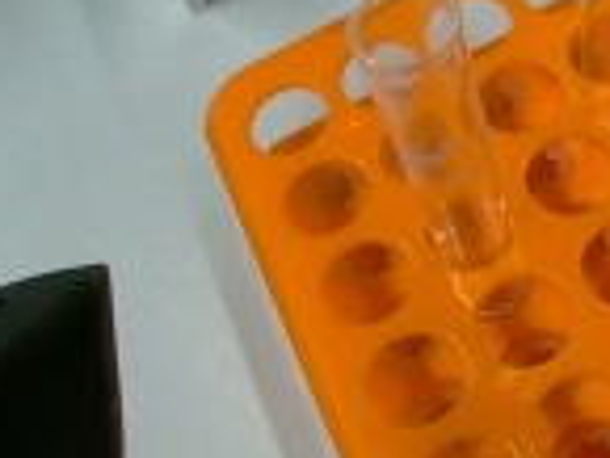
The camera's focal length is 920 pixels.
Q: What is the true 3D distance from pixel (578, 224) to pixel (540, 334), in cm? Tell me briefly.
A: They're about 2.2cm apart.
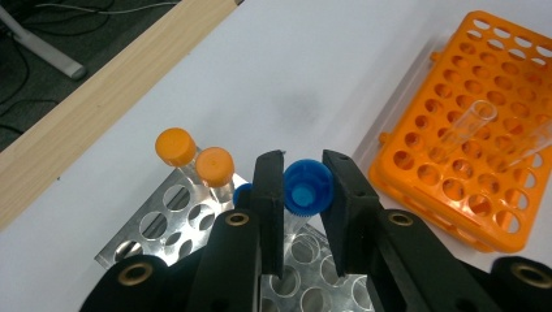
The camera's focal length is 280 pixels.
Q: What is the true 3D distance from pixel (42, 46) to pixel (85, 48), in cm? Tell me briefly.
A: They're about 16.8cm apart.
